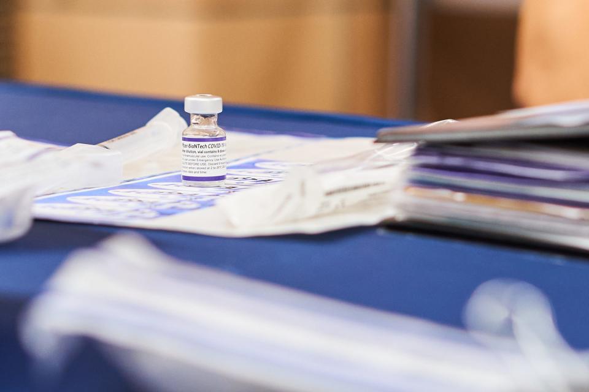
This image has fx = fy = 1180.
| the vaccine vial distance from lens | 467 millimeters |
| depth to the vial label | 468 millimeters |
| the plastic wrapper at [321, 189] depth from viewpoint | 407 millimeters |
